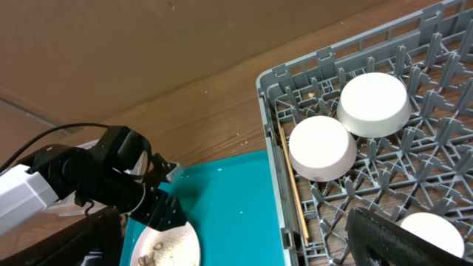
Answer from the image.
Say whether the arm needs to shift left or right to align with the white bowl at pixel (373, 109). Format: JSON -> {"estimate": "right"}
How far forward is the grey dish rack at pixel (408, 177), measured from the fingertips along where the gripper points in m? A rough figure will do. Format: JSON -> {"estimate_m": 0.25}
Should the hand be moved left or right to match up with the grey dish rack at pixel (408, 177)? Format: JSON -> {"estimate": "right"}
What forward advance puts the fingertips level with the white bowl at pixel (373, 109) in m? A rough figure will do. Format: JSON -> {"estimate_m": 0.30}
